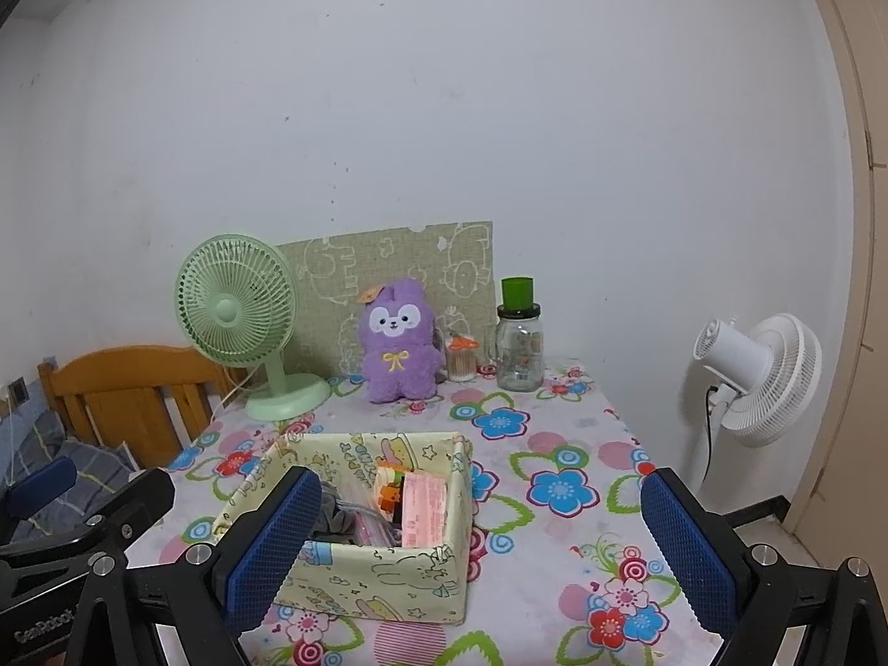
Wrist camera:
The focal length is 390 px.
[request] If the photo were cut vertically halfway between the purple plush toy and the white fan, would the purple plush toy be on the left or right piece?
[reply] left
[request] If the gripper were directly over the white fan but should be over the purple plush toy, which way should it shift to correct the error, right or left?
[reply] left
